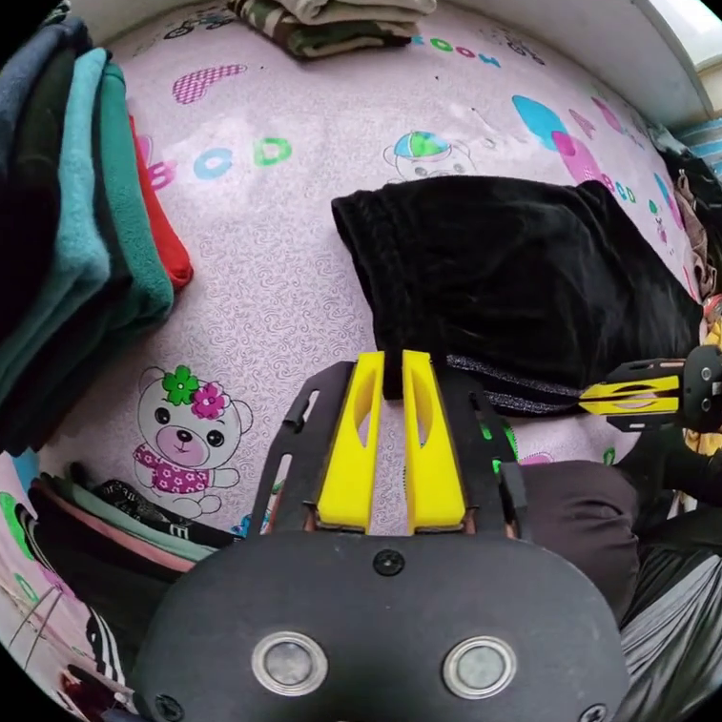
The camera is separated from the spot at pixel (533, 180) by 0.27 m.
Seen from the camera, the spot at pixel (268, 203) lies at a depth of 0.21 m.
Going straight from the spot at pixel (321, 255) to the spot at pixel (325, 539) covers 0.22 m.
Looking at the spot at pixel (464, 466) and the spot at pixel (321, 255), the one further back is the spot at pixel (321, 255).
The camera is separated from the spot at pixel (596, 333) by 0.26 m.
Weighing the spot at pixel (209, 284) against the spot at pixel (325, 539) for camera distance, the nearer is the spot at pixel (325, 539).
